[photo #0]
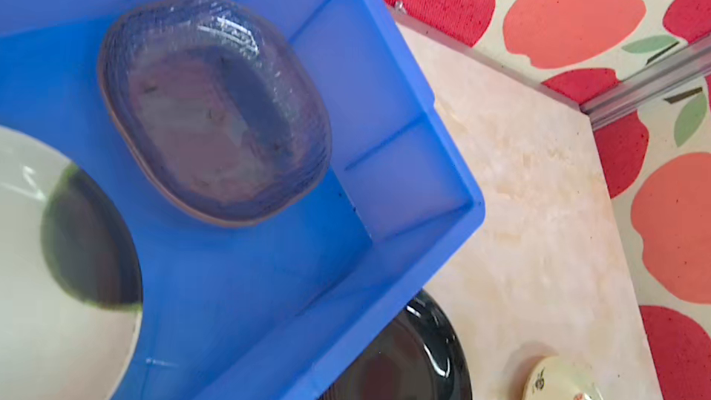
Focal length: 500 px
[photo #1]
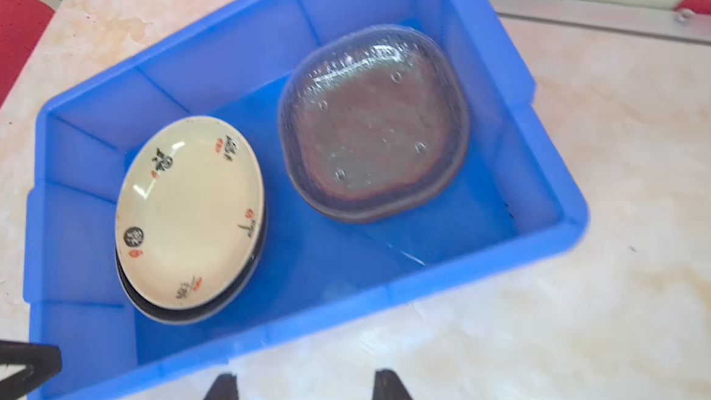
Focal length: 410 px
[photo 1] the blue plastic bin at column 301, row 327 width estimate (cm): 24.0
